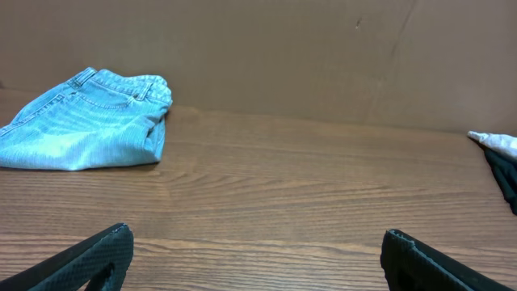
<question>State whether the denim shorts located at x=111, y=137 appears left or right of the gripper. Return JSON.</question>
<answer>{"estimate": "left"}</answer>
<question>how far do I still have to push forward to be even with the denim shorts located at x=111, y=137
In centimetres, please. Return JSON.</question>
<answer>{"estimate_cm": 25.6}</answer>
